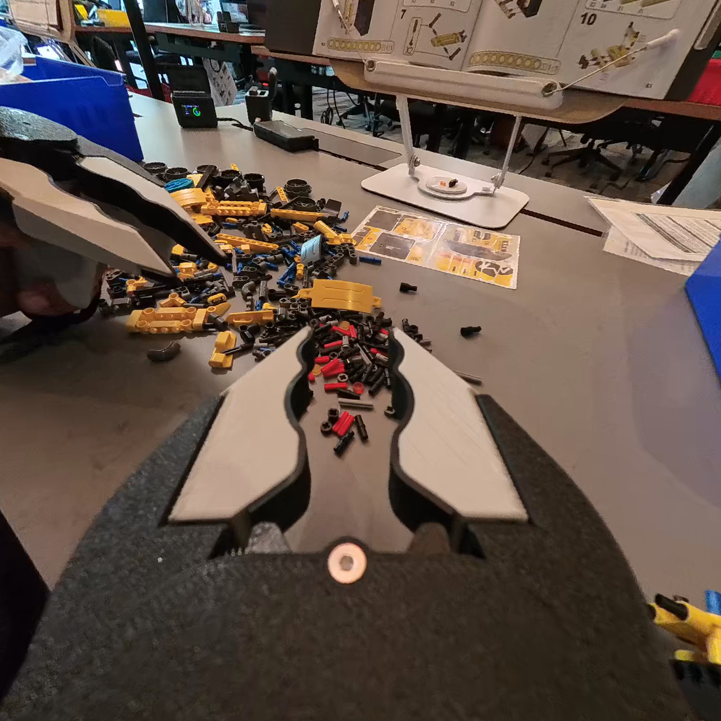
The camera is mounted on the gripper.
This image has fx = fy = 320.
Question: How far back from the lens is the white stand at pixel (x=448, y=192)? Write numbers in words.
Answer: forty-seven centimetres

Question: From the camera, how far is the sticker sheet at pixel (x=440, y=245)? Write numbers in words.
Answer: thirty-eight centimetres

Question: What distance separates pixel (x=525, y=655) from the camera? Write numbers in words.
Answer: four centimetres

Question: Please report how much more distance separates the camera from pixel (x=494, y=130) than from the yellow curved panel at pixel (x=342, y=297). Write numbers in words.
Answer: three hundred twenty-one centimetres

Question: From the camera's point of view, is the small yellow assembly at pixel (x=699, y=631) or pixel (x=238, y=116) farther away?
Answer: pixel (x=238, y=116)

Question: Distance from camera: which is greater, pixel (x=646, y=131) or pixel (x=429, y=647)?
Answer: pixel (x=646, y=131)

